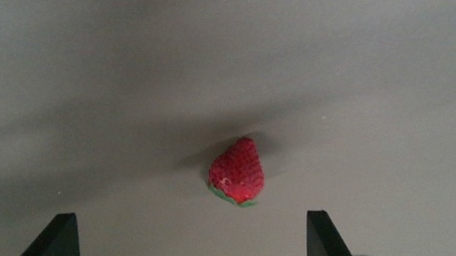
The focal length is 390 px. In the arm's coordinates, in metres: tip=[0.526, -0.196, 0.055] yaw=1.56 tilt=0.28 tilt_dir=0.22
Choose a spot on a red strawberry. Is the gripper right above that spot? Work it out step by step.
Red strawberry: pixel (237, 179)
Going straight down, the gripper lands at: (190, 141)
Error right in the picture ≈ 0.024 m
Error up in the picture ≈ -0.016 m
Picture right, in the arm's axes = (cos(yaw), sin(yaw)) = (cos(1.56), sin(1.56)) = (0.011, 1.000)
Picture up, in the arm's axes = (-sin(yaw), cos(yaw)) = (-1.000, 0.011)
Move = error right * picture right + error up * picture up = 0.024 * (0.011, 1.000) + (-0.016) * (-1.000, 0.011) = (0.016, 0.024) m
Goal = tip + move = (0.526, -0.196) + (0.016, 0.024) = (0.542, -0.172) m
Length of the move = sqrt(0.016^2 + 0.024^2) = 0.029 m
Lined up (within 0.02 m)? 0.029 >= 0.02, so no
